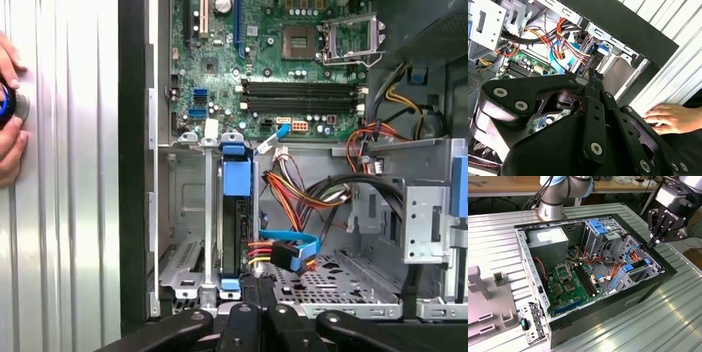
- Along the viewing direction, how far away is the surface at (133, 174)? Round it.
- 21 cm, roughly.
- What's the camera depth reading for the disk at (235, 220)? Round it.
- It's about 23 cm away.
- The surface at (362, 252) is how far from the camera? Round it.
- About 38 cm.
